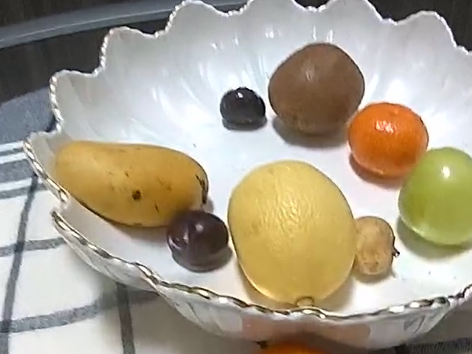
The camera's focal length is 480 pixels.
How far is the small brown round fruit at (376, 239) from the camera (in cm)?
22.0
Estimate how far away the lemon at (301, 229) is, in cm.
20.1
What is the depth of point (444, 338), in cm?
20.4
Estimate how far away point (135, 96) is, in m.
0.297
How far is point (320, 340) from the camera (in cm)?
16.5
